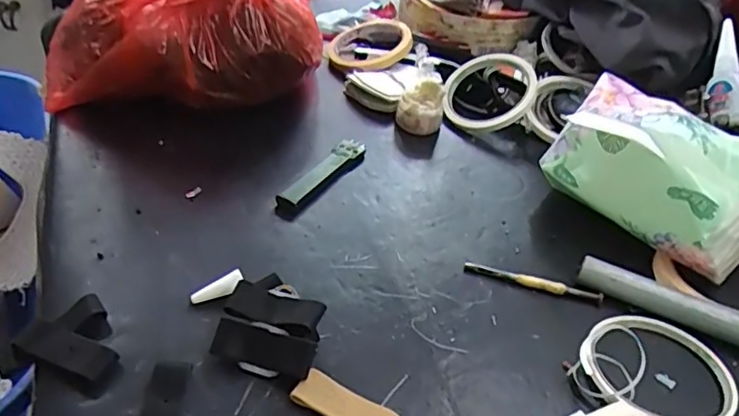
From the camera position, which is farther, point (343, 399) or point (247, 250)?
point (247, 250)

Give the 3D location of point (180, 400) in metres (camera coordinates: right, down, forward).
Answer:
(-0.102, 0.103, 0.313)

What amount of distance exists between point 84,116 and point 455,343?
38.9 centimetres

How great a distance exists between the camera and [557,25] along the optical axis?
619 mm

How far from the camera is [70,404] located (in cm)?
31.3

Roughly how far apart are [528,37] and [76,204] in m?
0.482

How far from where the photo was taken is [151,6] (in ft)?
1.544

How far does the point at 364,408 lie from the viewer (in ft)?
1.039

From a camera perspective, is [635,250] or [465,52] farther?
[465,52]

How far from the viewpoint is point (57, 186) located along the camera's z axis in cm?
45.1

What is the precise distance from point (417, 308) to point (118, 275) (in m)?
0.199

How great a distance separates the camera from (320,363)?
349 mm

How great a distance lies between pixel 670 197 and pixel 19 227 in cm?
62.1

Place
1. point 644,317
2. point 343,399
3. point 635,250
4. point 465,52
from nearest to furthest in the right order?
1. point 343,399
2. point 644,317
3. point 635,250
4. point 465,52

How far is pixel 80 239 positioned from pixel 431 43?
41.0cm

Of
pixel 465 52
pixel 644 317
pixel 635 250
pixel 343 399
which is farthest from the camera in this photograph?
pixel 465 52

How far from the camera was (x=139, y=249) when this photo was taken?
0.408 metres

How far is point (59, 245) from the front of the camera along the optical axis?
0.408 metres

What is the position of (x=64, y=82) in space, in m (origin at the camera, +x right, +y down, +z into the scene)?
(-0.279, -0.114, 0.532)

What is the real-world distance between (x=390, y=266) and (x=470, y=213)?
0.303ft

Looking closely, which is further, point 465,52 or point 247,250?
point 465,52

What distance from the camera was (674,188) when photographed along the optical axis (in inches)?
15.05

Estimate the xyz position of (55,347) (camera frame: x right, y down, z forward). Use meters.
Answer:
(-0.176, 0.078, 0.327)
